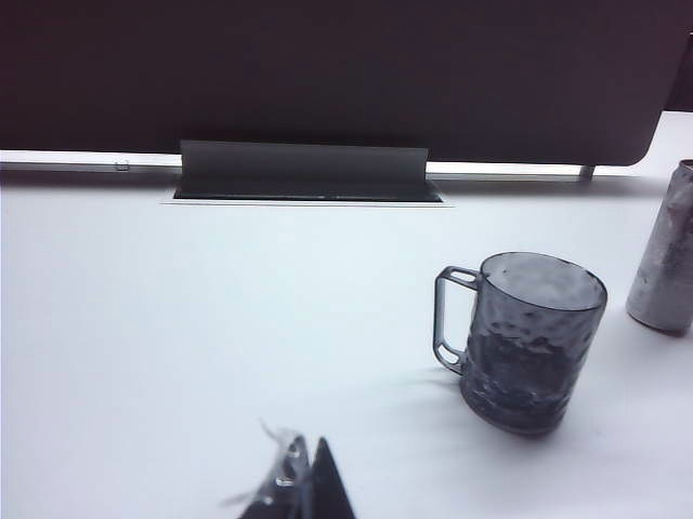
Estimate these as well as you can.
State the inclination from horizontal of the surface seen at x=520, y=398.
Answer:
88 degrees
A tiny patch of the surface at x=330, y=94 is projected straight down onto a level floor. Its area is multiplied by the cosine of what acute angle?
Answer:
88 degrees
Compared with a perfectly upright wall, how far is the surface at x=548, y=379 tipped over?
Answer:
2 degrees
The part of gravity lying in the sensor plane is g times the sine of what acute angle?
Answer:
63 degrees
